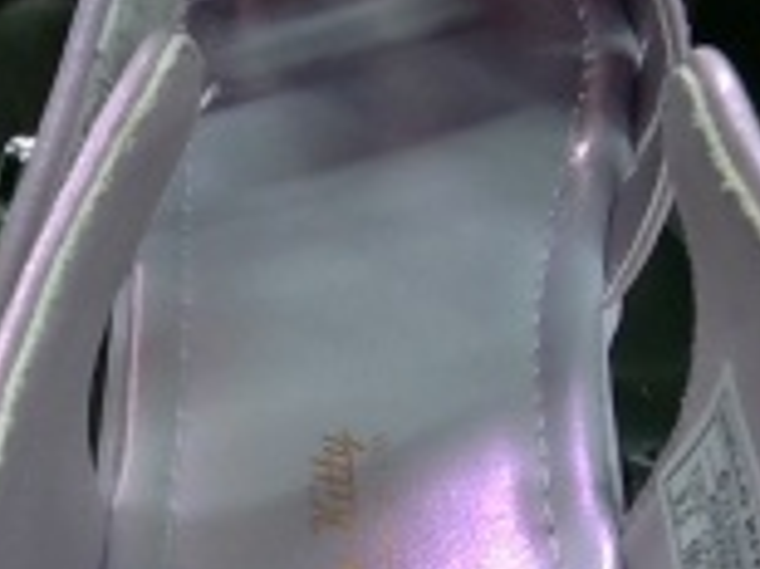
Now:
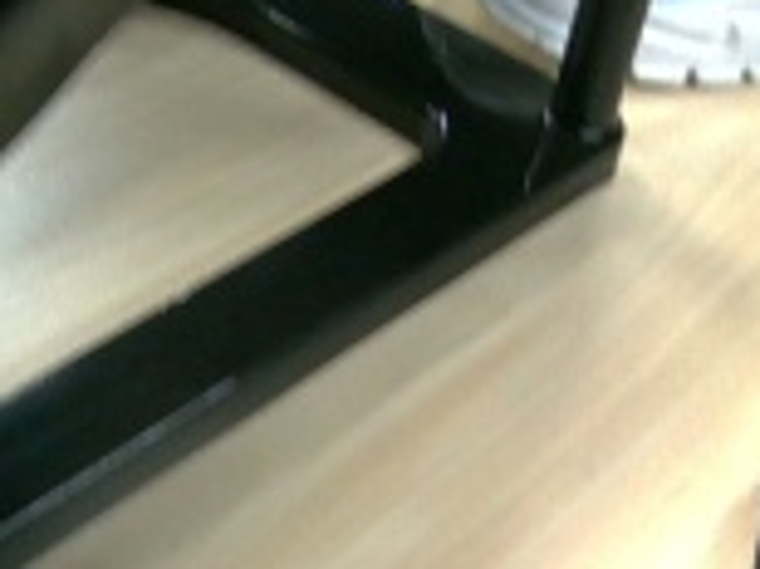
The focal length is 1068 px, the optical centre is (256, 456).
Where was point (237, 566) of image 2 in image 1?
out of view
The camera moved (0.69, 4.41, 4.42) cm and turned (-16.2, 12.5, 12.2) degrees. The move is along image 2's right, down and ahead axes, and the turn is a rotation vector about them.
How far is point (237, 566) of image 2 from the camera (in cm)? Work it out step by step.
Match in image 1: out of view, so can't triangulate
Depth ≈ 20.1 cm
